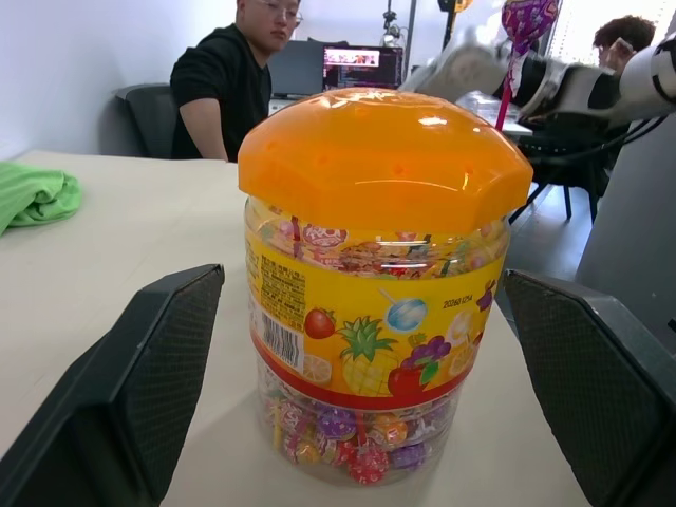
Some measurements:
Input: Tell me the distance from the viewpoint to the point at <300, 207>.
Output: 0.152 m.
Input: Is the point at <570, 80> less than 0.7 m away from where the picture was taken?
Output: Yep.
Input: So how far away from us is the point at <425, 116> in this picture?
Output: 0.158 m.
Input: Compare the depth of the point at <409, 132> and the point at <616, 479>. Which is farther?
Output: The point at <409, 132>.
